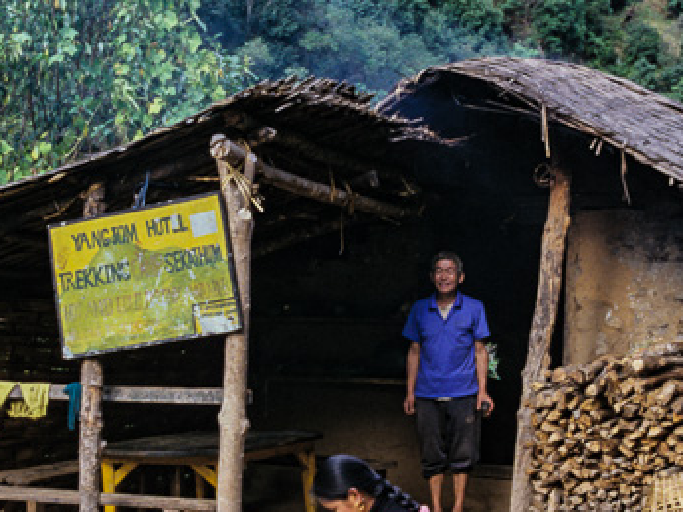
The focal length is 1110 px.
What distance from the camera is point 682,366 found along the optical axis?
22.1 feet

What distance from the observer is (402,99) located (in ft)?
26.4

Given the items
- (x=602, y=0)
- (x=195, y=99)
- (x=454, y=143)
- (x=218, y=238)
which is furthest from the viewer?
(x=602, y=0)

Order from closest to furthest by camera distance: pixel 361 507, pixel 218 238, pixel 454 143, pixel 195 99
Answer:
pixel 361 507
pixel 218 238
pixel 454 143
pixel 195 99

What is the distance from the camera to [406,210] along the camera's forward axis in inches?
347

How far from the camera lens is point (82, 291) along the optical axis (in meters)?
6.40

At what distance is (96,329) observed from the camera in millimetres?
6361

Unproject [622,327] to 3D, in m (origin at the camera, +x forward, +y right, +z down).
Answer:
(7.68, 1.99, 0.50)

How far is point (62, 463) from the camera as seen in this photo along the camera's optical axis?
7900 mm

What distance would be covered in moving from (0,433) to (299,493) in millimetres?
2814

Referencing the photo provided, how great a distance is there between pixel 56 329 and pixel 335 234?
251cm

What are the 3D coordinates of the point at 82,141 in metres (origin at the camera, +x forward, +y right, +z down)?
(9.52, -2.13, -0.93)

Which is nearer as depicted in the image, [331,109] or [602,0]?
[331,109]

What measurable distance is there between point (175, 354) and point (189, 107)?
2.18m

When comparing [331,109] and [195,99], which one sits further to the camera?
[195,99]

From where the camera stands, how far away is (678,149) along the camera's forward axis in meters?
6.82

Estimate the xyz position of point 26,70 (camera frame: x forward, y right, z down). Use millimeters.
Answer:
(9733, -2617, -1541)

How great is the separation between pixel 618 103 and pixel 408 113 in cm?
162

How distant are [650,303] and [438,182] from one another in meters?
2.40

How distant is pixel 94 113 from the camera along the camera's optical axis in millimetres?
10109

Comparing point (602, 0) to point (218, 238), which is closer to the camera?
point (218, 238)

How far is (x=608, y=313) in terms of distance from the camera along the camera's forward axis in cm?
775

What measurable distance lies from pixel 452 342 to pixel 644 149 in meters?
1.85
